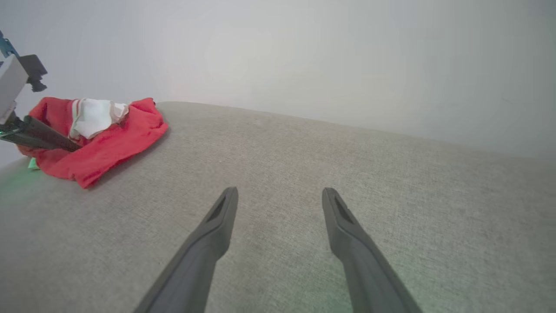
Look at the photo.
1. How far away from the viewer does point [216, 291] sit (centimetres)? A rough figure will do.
12
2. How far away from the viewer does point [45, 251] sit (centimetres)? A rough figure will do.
18
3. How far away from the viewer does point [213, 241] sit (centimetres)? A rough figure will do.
8
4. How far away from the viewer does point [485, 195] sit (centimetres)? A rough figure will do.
16
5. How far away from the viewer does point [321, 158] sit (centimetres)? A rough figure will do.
23
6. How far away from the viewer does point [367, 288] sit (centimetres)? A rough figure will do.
6
